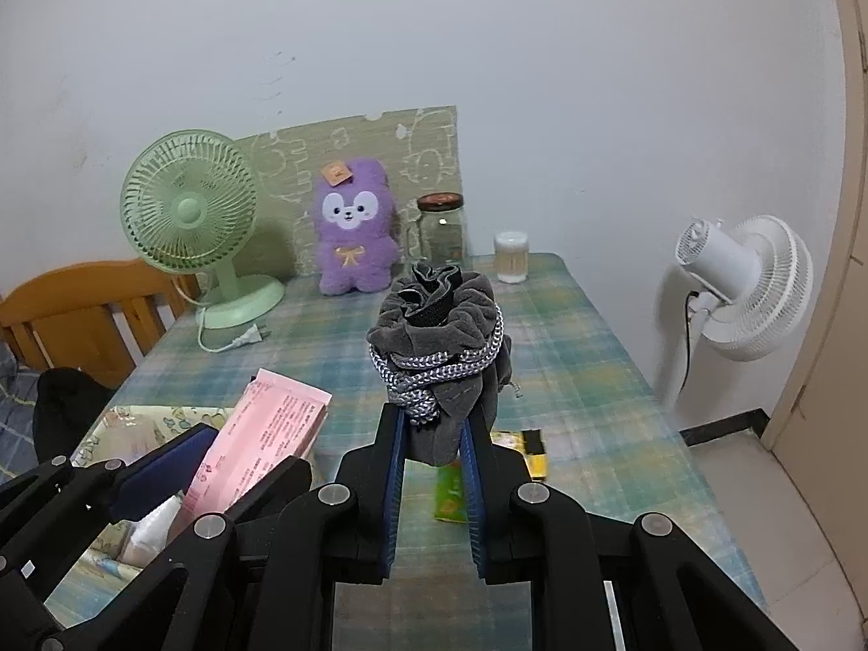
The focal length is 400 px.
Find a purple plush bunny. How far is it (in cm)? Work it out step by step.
Location: (352, 213)
Edge pixels: (315, 229), (391, 222)
Size in pixels = sqrt((391 - 315)^2 + (229 - 222)^2) = 76 px
Physical size: about 12.7 cm
Distance = focal length * physical size / size in pixels = 400 * 12.7 / 76 = 66.8 cm
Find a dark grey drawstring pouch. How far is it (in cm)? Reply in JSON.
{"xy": [439, 343], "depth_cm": 10.9}
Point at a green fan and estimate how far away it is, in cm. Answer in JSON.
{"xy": [188, 193], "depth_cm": 47.1}
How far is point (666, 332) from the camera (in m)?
0.853
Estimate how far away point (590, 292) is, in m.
0.799
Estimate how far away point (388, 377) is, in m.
0.117
